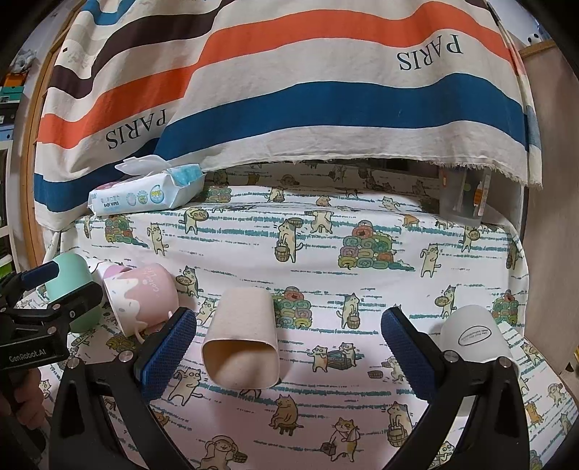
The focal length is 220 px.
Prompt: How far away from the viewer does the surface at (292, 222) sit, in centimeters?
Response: Approximately 26.6cm.

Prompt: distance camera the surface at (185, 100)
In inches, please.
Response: Approximately 10.9in.

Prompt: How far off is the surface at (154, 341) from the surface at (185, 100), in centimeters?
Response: Approximately 35.8cm.

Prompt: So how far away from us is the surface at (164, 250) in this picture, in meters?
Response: Approximately 0.298m.

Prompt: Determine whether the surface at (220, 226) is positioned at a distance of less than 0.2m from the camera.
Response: No.

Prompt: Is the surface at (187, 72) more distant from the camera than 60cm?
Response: No.

